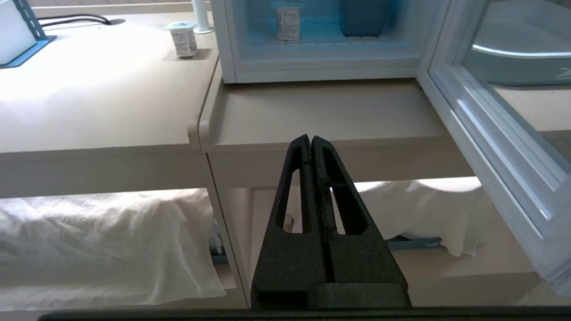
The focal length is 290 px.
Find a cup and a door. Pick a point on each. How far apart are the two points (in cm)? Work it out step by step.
Cup: pixel (184, 39), depth ≈ 61.2 cm
Door: pixel (491, 147), depth ≈ 31.0 cm
Difference in the image plane ≈ 49.8 cm
Depth difference = 61.2 − 31.0 = 30.2 cm
Distance = √(difference in the image plane² + depth difference²) = √(49.8² + 30.2²) = 58.2 cm
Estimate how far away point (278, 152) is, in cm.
42.6
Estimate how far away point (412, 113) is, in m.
0.463
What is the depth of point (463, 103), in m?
0.377
